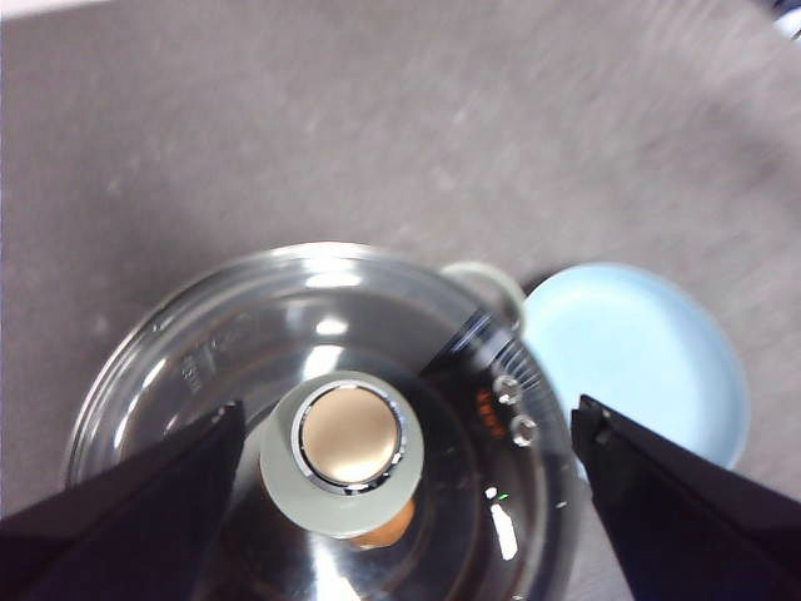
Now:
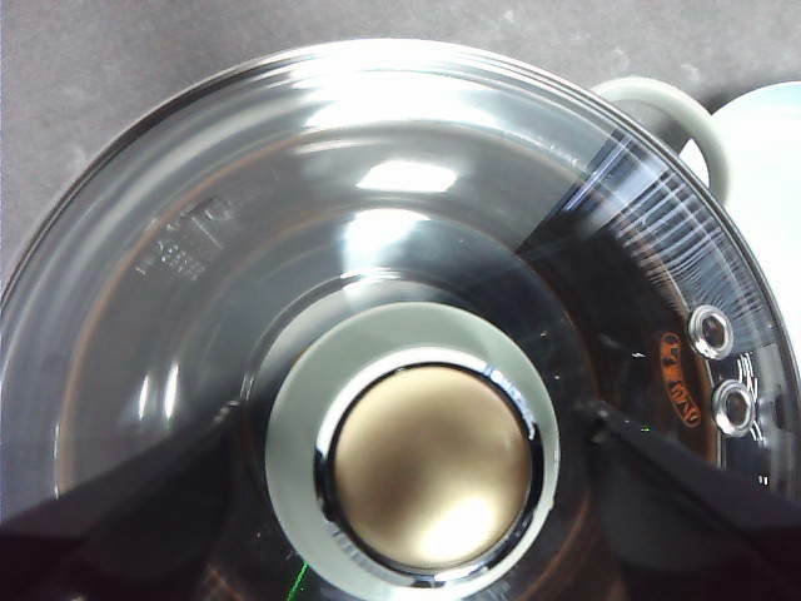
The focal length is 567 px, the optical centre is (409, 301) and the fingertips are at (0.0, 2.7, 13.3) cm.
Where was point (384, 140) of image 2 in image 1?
[326, 296]
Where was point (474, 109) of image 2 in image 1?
[382, 283]
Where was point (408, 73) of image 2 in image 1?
[339, 261]
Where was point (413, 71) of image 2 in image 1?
[342, 261]
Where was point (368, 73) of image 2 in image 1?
[317, 262]
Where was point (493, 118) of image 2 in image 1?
[395, 289]
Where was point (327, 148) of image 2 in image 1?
[289, 304]
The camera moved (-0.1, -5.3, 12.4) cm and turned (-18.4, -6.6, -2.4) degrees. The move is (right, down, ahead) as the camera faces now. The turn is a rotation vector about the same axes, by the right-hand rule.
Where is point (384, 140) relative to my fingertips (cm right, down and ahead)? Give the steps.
Match in image 1: (326, 296)
Lens distortion: small
Without the rotation = (326, 296) rotated by (18.4, 6.6, 2.4) degrees = (394, 105)
Disparity in y = 105 − 140 = -35 px
Pixels from centre = 105 − 301 = -196 px
Depth = (focal length × move down − pixels from centre × move ahead) / disparity = (567 × (-5.3) − (-196) × 12.4) / (-35) = (-3005.1 − (-2430.4)) / (-35) = -574.7 / (-35) = 16.4 cm
Right of the camera = (x − centre x) × depth / focal length = (384 − 409) × 16.4 / 567 = -0.7 cm
Down from the camera = (y − centre y) × depth / focal length = (140 − 301) × 16.4 / 567 = -4.7 cm
Offset = (right, down, depth) − fingertips = (-0.7, -4.7, 16.4) − (0.0, 2.7, 13.3) = (-0.7, -7.4, 3.1) cm
Between the fingers? no
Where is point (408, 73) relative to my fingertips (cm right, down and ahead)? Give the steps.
Match in image 1: (339, 261)
Lens distortion: small
Without the rotation = (339, 261) rotated by (18.4, 6.6, 2.4) degrees = (408, 66)
Disparity in y = 66 − 73 = -7 px, too small to triangulate
Estimated depth ≈ 15.9 cm
Right of the camera = (x − centre x) × depth / focal length = (408 − 409) × 15.9 / 567 = 0.0 cm
Down from the camera = (y − centre y) × depth / focal length = (73 − 301) × 15.9 / 567 = -6.4 cm
Offset = (right, down, depth) − fingertips = (0.0, -6.4, 15.9) − (0.0, 2.7, 13.3) = (0.0, -9.1, 2.6) cm
Between the fingers? no
